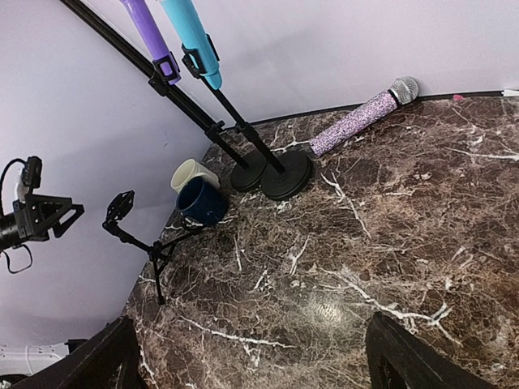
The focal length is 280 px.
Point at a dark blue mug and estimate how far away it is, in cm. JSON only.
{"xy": [200, 203], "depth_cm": 57.3}
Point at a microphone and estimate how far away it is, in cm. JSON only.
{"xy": [402, 92], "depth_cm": 42.5}
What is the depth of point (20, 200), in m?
0.35
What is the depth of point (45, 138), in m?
0.58
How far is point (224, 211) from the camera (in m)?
0.62
